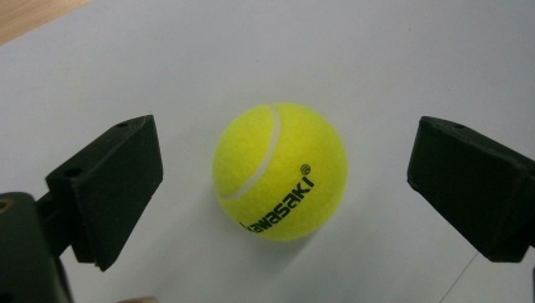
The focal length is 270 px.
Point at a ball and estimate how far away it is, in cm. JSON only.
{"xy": [280, 171], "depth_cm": 10.2}
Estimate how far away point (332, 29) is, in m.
0.207
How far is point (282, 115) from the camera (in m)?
0.113
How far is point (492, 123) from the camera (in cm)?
19.8
